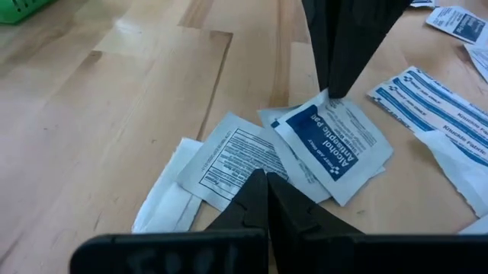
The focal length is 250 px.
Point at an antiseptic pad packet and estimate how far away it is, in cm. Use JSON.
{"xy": [332, 142], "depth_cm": 12.3}
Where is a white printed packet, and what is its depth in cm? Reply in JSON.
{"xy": [229, 159], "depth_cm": 11.9}
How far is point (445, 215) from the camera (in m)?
0.110
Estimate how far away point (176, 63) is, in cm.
16.0
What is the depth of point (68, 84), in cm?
14.1
